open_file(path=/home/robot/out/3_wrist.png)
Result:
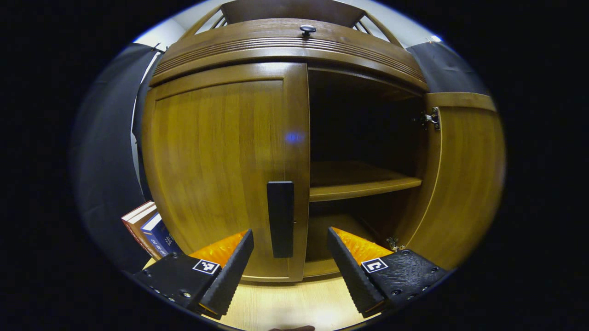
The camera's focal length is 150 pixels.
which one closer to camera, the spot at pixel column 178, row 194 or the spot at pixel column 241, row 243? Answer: the spot at pixel column 241, row 243
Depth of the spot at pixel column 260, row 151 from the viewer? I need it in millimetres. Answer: approximately 185 mm
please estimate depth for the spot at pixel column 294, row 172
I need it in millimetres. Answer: approximately 200 mm
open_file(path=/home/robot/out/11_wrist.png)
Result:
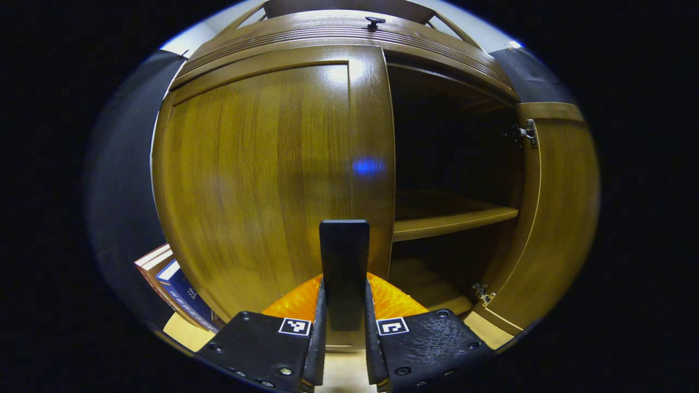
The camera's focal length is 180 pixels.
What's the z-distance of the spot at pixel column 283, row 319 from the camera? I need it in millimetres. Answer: approximately 64 mm
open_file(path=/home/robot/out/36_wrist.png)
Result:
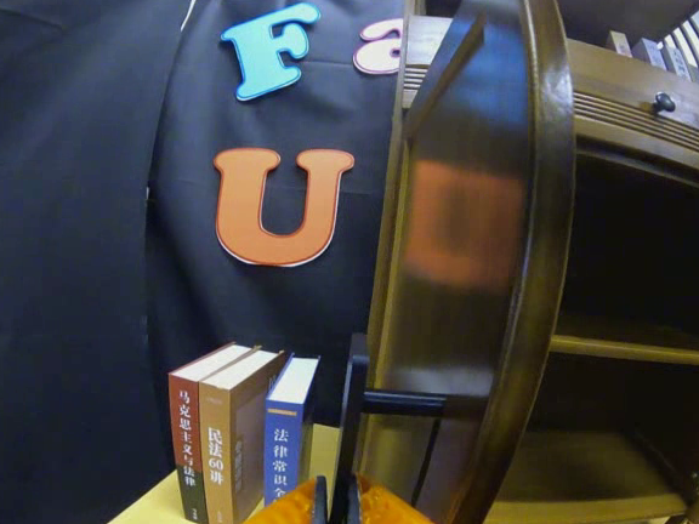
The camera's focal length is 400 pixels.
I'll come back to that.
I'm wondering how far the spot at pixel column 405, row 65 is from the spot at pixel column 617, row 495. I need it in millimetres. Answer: approximately 691 mm
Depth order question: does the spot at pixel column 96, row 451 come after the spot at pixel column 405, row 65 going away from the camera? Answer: yes
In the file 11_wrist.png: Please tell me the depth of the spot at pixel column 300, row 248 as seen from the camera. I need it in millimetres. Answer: approximately 155 mm
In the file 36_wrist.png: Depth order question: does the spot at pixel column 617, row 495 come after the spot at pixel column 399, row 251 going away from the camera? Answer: yes
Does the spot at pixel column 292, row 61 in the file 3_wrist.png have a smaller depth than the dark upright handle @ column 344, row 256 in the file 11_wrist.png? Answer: no
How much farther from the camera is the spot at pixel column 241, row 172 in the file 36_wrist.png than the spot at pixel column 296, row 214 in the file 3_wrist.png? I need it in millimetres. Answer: 572 mm
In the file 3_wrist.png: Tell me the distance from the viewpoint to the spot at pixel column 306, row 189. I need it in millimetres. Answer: approximately 210 mm
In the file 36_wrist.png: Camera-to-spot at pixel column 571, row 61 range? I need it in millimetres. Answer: approximately 299 mm
